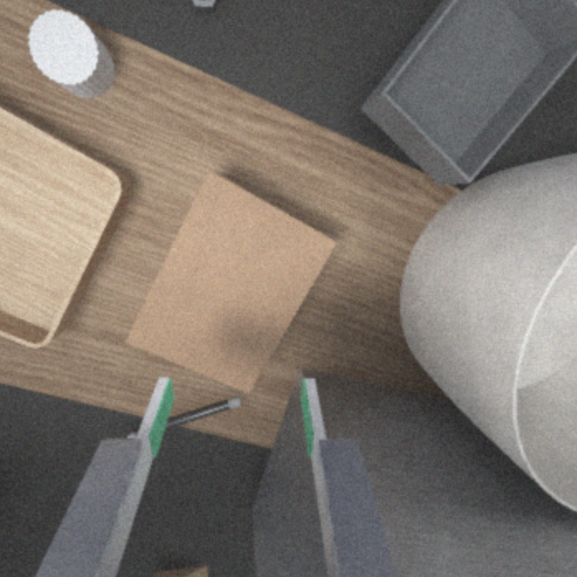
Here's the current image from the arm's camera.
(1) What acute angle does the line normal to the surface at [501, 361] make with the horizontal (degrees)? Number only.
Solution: 0
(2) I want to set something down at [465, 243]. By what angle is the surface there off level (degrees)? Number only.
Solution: 88
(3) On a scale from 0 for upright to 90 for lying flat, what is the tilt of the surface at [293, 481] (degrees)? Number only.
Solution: 0
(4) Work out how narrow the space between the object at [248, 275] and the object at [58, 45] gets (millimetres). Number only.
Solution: 93
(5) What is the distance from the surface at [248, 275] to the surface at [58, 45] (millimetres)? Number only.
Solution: 184
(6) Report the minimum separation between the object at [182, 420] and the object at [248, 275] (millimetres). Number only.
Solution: 35
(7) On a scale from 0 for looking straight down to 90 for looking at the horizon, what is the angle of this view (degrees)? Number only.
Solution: 18
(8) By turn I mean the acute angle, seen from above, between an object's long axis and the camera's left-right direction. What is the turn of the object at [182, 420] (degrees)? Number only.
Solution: 16
